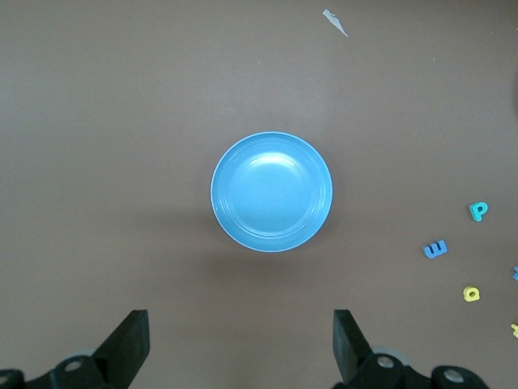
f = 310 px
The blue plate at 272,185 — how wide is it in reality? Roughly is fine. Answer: 8 in
